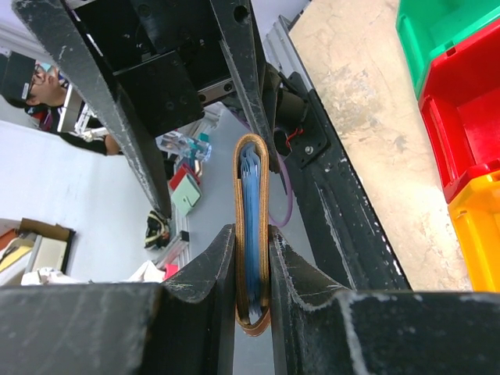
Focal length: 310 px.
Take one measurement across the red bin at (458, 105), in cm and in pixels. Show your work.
Physical size ≈ 12.6 cm
Opposite edges: (459, 43), (459, 191)
Apparent size = 191 - 43 = 148 px
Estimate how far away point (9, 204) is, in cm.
221.4
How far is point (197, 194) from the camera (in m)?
0.805
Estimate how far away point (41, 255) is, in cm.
215.8
